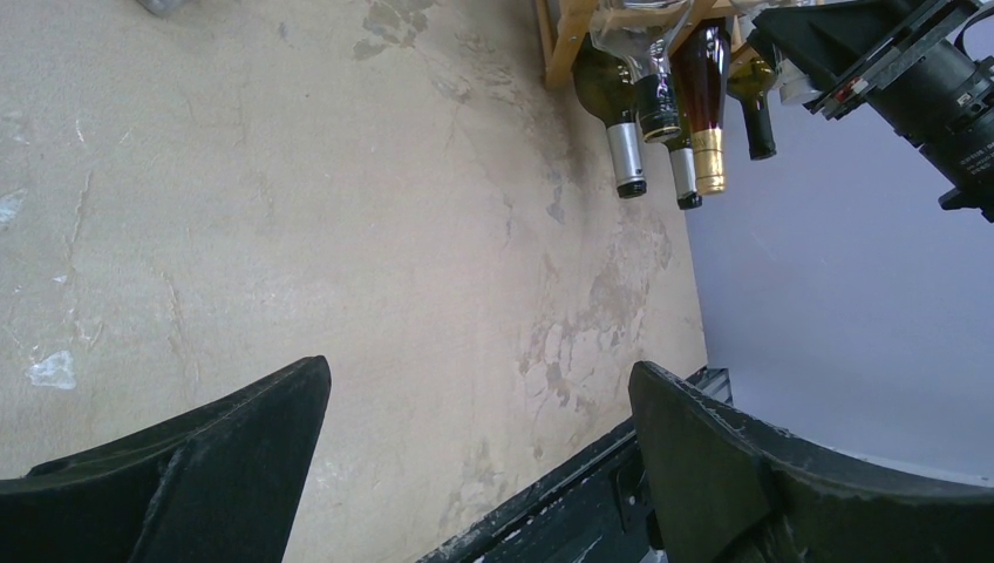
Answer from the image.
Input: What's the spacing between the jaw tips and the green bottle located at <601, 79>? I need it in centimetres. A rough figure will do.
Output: roughly 40 cm
